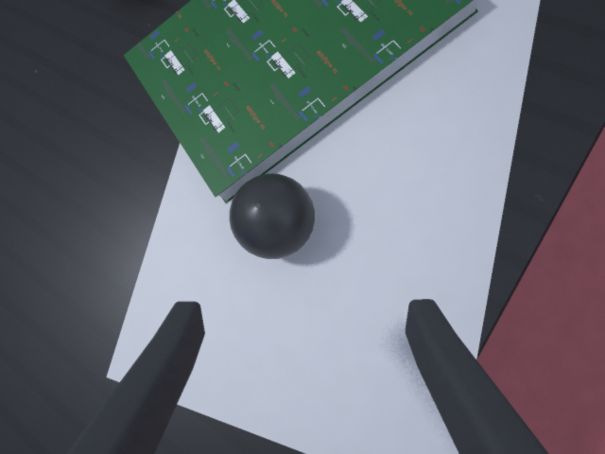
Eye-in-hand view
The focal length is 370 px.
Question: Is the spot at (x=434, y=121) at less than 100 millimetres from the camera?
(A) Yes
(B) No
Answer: B

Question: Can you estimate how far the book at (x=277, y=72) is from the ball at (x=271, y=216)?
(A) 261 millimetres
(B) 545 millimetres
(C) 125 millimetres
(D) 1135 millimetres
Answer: C

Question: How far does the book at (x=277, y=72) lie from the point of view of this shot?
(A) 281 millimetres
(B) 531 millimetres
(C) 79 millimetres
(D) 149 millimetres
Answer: A

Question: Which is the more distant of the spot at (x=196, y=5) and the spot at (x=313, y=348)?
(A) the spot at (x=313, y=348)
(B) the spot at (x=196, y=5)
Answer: B

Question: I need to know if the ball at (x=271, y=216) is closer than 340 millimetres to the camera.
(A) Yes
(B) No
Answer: A

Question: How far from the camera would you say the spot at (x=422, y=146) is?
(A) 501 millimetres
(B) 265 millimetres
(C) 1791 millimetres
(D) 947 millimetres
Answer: B

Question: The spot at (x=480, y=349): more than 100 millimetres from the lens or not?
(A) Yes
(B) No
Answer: A

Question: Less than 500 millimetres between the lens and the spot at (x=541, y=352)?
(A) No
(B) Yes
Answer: A

